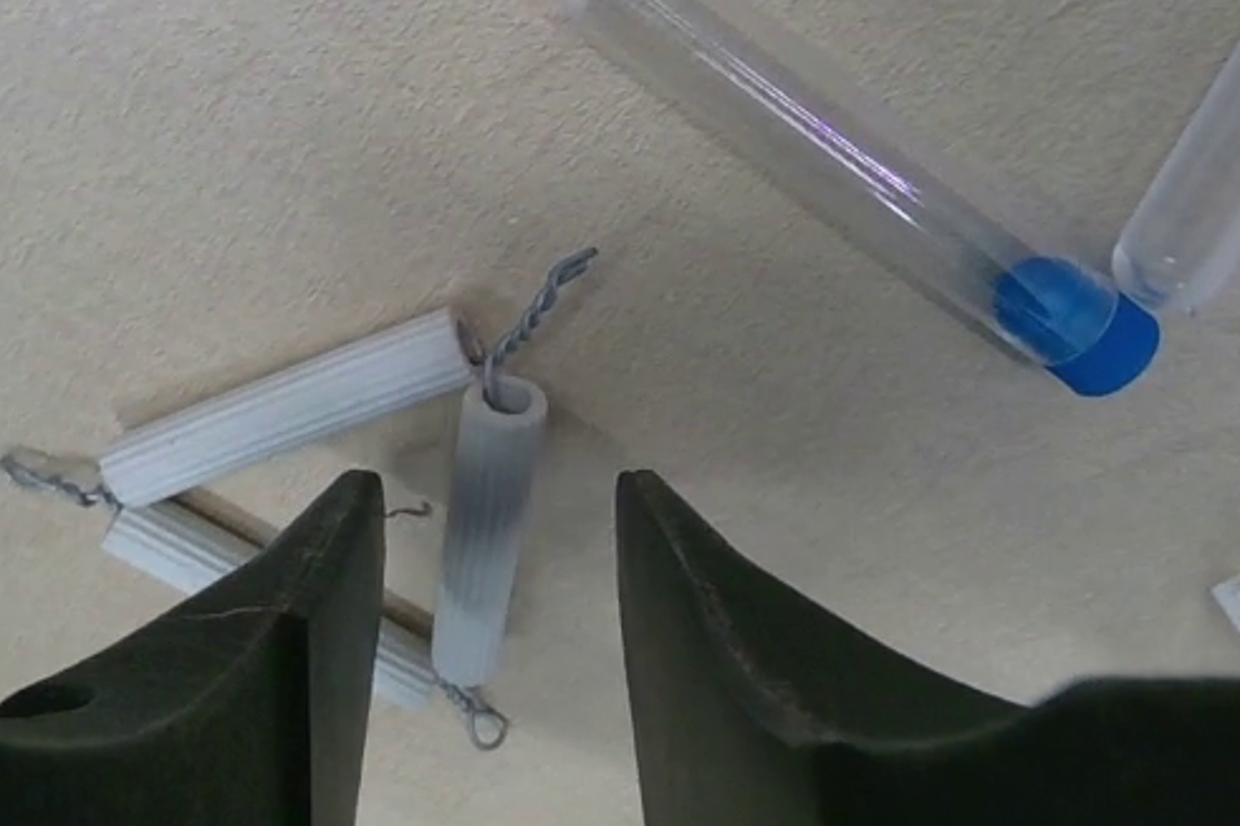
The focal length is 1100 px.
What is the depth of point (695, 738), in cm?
8.3
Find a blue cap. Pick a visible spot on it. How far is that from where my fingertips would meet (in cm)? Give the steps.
Where the fingertips would meet: pixel (498, 491), depth ≈ 15.0 cm
Blue cap: pixel (1051, 296), depth ≈ 12.9 cm
Ahead = object depth − fingertip depth = 12.9 − 15.0 = -2.1 cm
Right of the fingertips ≈ 6.6 cm
Down from the fingertips ≈ -2.5 cm
Total distance = √(ahead² + right² + down²) = √((-2.1)² + 6.6² + (-2.5)²) = 7.4 cm
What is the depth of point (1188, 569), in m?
0.16
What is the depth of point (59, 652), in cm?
18.3
